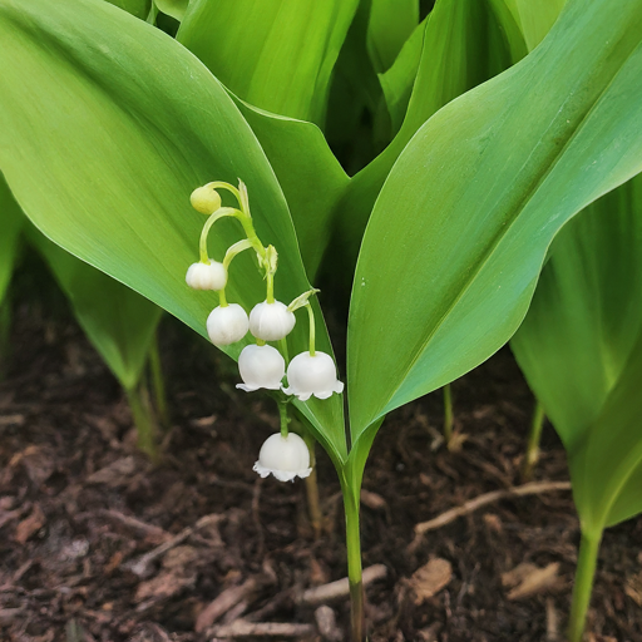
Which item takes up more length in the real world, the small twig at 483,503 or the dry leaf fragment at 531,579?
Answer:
the small twig
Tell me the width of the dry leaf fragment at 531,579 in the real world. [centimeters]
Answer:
0.7 cm
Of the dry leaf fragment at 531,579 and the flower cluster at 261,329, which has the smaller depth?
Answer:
the flower cluster
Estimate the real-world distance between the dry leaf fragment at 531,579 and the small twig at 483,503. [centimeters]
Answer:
2.2 cm
